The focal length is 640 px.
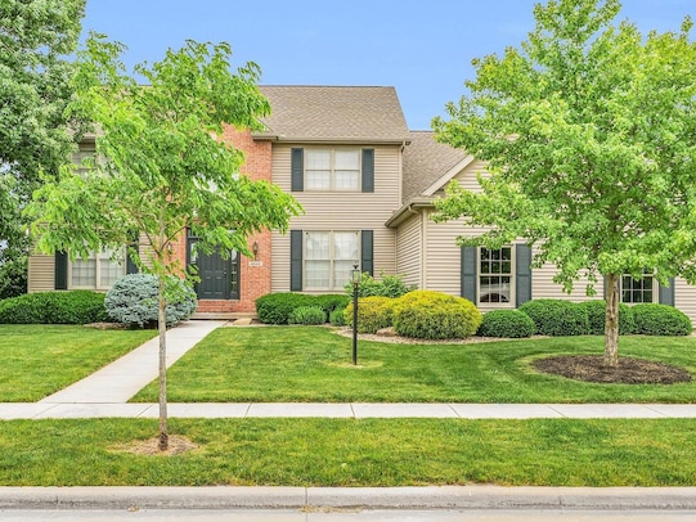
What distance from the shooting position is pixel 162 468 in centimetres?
605

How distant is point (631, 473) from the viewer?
5.86 metres

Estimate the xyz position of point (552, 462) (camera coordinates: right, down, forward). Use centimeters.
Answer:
(199, 195, 619)

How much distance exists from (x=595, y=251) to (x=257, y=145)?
531 inches

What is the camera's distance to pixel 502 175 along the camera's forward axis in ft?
40.5

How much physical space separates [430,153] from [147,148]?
19341mm

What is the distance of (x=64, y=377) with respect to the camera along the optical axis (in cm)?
1111

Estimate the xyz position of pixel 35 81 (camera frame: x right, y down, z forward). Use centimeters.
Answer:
(-885, -509, 1854)

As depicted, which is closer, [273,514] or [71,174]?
[273,514]

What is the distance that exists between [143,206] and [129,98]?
1144 mm

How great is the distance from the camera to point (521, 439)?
7.09 meters

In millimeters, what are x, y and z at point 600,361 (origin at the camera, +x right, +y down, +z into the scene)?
(4890, 1959, 12325)

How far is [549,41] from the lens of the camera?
11462mm

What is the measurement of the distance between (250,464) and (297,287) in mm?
15870

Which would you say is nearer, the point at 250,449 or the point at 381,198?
the point at 250,449

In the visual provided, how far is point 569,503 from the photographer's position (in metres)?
5.41

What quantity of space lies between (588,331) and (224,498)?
13921 millimetres

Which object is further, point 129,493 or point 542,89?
point 542,89

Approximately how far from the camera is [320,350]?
45.6ft

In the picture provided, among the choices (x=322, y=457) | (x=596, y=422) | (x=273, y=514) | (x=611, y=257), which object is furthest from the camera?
(x=611, y=257)

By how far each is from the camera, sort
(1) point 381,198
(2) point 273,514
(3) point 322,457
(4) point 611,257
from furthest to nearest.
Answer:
1. (1) point 381,198
2. (4) point 611,257
3. (3) point 322,457
4. (2) point 273,514

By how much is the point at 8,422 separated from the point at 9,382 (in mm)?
2888

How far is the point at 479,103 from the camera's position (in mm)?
12160
